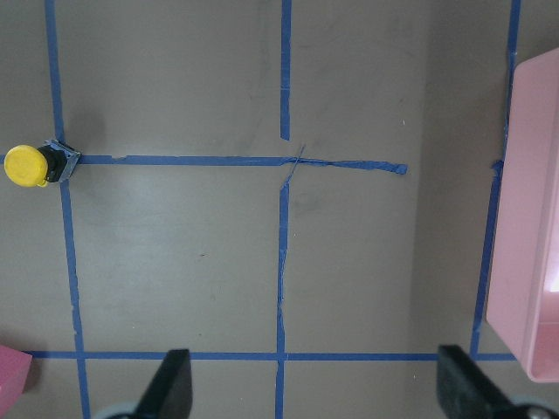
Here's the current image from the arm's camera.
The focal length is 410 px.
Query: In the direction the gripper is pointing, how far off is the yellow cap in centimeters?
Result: 21 cm.
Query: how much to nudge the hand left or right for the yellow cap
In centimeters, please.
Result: Left 25 cm.
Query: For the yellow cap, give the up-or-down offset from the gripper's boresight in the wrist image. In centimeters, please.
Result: Up 8 cm.
